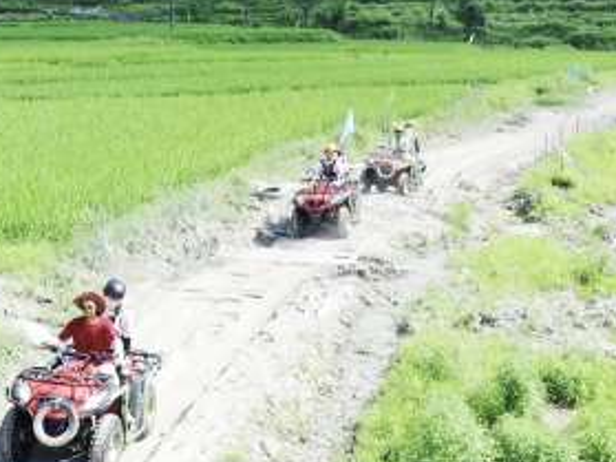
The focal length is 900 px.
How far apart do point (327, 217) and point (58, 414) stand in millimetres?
8579

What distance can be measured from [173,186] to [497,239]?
577cm

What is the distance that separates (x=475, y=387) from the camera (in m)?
9.34

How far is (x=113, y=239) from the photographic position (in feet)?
43.0

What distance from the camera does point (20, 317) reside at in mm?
10740

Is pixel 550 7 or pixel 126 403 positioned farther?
pixel 550 7

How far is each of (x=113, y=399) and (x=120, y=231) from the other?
5.92 m

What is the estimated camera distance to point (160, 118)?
23.3 metres

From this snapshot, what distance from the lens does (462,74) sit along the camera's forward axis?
37.4 metres

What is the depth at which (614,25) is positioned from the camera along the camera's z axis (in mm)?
62770

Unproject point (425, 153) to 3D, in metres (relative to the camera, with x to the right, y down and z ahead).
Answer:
(3.06, -2.06, 24.18)

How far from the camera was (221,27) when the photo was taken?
58171 millimetres

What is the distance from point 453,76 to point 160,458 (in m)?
30.5

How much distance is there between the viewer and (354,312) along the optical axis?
12363 millimetres

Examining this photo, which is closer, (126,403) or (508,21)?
(126,403)

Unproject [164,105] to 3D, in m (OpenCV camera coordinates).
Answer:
(-4.23, -3.70, 26.11)

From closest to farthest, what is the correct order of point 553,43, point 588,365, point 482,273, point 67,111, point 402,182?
point 588,365
point 482,273
point 402,182
point 67,111
point 553,43

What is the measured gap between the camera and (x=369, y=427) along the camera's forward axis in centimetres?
875

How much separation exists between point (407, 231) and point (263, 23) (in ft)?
176

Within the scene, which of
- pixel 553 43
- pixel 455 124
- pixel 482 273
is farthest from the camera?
pixel 553 43

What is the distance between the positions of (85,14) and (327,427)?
65.7 m

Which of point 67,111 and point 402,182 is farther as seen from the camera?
point 67,111

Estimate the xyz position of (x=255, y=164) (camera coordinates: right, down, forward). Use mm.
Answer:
(-1137, -1401, 18926)
